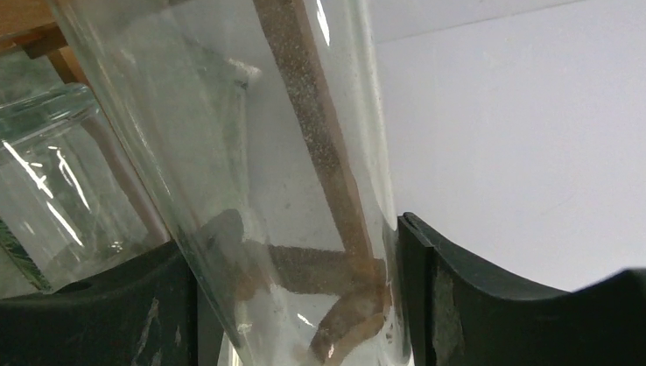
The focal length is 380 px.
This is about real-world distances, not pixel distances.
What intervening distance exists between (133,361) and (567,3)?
1.340 feet

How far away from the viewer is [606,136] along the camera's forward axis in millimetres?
310

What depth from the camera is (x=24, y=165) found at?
0.24 m

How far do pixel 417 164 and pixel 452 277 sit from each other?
332mm

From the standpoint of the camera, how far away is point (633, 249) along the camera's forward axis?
0.30 meters

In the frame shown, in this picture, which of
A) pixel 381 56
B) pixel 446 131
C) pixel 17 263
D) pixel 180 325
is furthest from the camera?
pixel 381 56

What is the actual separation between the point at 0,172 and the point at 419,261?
0.26m

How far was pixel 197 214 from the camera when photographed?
108 mm

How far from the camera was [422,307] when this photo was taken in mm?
104

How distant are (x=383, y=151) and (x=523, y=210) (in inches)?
6.01

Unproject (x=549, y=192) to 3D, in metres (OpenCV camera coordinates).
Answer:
(0.203, 0.008, 0.333)

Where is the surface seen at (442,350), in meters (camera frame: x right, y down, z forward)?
(0.027, 0.038, 0.087)

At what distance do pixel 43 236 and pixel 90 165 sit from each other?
0.06 metres

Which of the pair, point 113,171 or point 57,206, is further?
point 113,171

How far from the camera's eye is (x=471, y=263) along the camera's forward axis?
0.09 meters

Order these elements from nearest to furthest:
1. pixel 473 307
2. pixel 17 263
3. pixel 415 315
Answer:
1. pixel 473 307
2. pixel 415 315
3. pixel 17 263

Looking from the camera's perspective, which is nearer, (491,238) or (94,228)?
(94,228)

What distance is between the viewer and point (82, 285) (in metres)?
0.08

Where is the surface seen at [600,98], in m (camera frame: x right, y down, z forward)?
(0.237, -0.072, 0.313)

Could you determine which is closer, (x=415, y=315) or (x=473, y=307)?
(x=473, y=307)

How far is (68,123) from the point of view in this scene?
0.827 ft

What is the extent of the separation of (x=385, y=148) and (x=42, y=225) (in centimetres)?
31.1

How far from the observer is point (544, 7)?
33.5 centimetres
